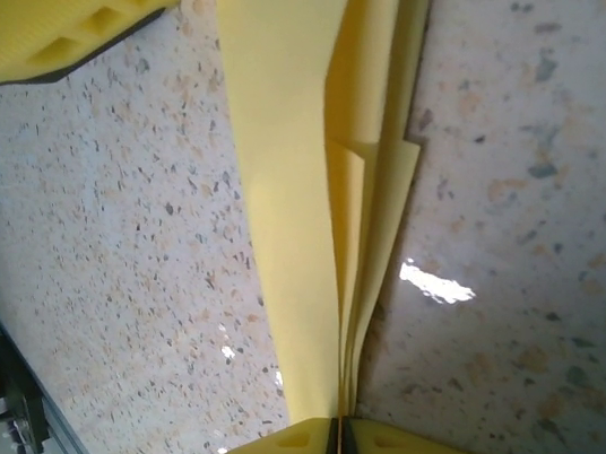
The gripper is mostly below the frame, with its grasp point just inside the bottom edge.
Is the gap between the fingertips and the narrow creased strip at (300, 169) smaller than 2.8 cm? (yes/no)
no
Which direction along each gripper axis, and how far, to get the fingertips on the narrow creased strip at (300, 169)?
left 0.8 cm, up 5.4 cm and forward 1.1 cm
